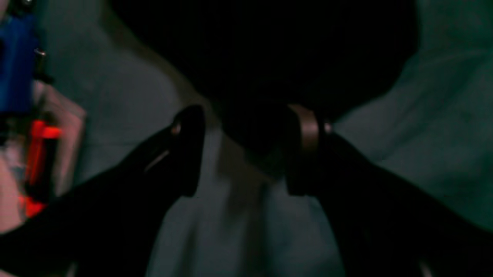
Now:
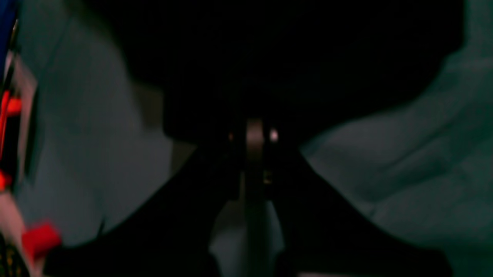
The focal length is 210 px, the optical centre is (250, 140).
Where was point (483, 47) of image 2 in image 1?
[428, 56]
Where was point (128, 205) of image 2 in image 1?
[180, 204]
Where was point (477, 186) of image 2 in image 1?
[441, 138]
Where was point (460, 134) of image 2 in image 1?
[425, 108]
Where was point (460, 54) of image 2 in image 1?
[416, 61]
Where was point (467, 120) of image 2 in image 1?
[427, 99]
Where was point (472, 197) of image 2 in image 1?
[440, 145]
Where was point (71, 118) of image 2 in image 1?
[122, 137]
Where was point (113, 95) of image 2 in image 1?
[165, 113]
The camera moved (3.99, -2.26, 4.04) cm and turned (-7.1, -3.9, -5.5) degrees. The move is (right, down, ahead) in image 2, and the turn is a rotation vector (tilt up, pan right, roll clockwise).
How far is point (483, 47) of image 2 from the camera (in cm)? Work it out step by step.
Same point in image 1: (428, 56)
Lens distortion: too large to triangulate
Estimated depth ≈ 7.2 cm
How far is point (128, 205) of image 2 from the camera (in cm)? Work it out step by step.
Same point in image 1: (180, 204)
Lens distortion: small
Corrected for the turn = (180, 204) rotated by (7.1, 3.9, 5.5) degrees = (193, 170)
Shift in x = 193 - 128 = 65 px
Pixels from centre = 193 - 250 = -57 px
Depth = (focal length · move right - pixels from centre · move ahead) / shift = (210 · 3.99 - (-57) · 4.04) / 65 = (837.9 - (-230.28)) / 65 = 1068.18 / 65 = 16.4 cm
